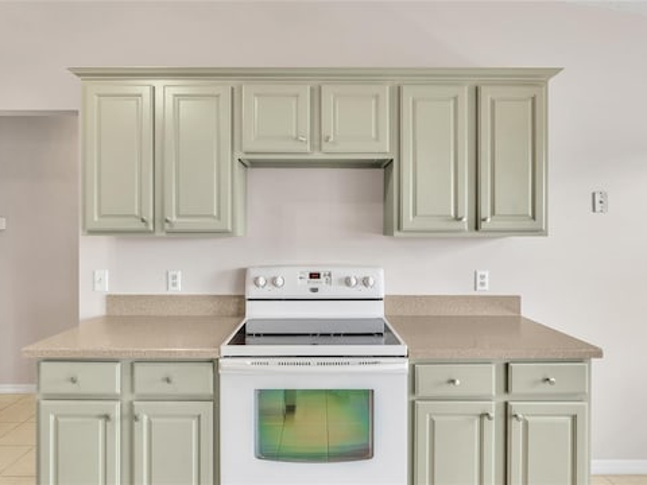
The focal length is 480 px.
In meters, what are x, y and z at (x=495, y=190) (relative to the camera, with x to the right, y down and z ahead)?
(0.84, -0.25, 2.37)

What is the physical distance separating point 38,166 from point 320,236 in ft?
9.11

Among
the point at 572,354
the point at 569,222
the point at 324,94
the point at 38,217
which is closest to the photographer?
the point at 572,354

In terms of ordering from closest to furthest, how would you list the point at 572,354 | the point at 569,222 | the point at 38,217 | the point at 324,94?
1. the point at 572,354
2. the point at 324,94
3. the point at 569,222
4. the point at 38,217

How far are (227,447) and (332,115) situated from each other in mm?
1567

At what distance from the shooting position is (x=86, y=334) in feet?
7.21

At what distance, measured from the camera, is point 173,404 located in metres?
1.96

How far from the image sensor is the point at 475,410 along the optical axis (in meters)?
1.97

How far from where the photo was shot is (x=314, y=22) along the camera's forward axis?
273cm

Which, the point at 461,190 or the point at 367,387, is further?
the point at 461,190

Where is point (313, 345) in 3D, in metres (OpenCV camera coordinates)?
(-0.04, 0.43, 1.99)

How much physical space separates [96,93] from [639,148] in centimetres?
294

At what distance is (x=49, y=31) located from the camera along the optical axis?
8.84 feet

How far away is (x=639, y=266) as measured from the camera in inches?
109

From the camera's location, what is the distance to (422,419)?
1.97 m

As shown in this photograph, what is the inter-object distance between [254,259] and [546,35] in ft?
6.86

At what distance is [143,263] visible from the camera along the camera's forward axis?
2717mm

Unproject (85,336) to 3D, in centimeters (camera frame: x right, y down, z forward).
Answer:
(-107, 42, 217)

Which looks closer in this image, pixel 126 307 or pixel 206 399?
pixel 206 399

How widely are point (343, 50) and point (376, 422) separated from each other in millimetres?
1975

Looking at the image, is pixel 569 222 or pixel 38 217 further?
pixel 38 217

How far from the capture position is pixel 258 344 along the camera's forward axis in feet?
6.66

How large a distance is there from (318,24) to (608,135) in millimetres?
1758
